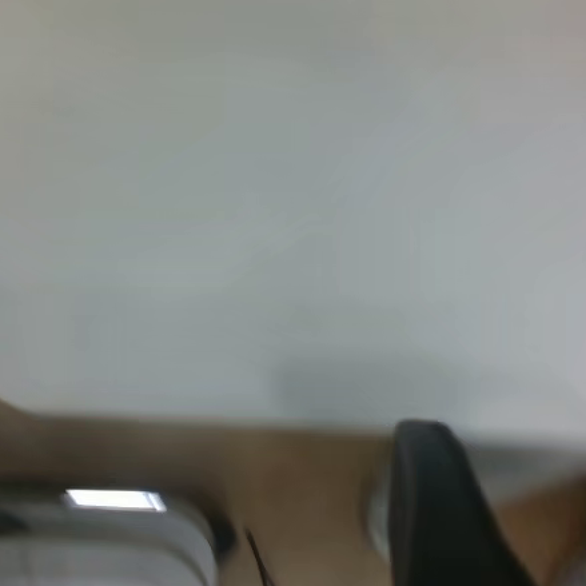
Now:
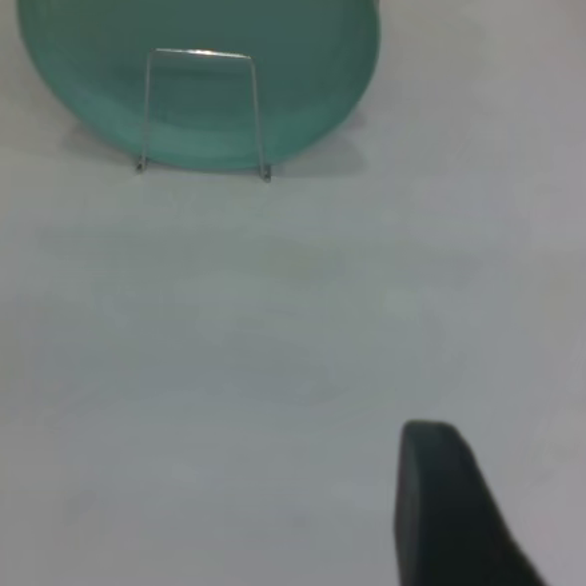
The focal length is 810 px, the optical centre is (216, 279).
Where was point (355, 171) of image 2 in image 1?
out of view
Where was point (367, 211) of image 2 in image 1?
out of view
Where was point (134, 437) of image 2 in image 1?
[159, 246]
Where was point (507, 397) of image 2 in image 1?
[538, 201]
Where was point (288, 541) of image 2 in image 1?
[308, 345]
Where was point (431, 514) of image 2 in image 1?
on the gripper
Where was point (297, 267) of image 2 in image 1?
[328, 54]
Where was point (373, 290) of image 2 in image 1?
[410, 80]
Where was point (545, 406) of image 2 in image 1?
[575, 210]
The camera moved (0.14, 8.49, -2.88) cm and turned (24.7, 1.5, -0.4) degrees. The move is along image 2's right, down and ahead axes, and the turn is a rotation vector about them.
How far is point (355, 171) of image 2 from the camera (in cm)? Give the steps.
In image 1: out of view, so can't triangulate
Depth by eye ≈ 54.1 cm
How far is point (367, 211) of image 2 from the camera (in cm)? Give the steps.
In image 1: out of view, so can't triangulate
Depth by eye ≈ 52.4 cm
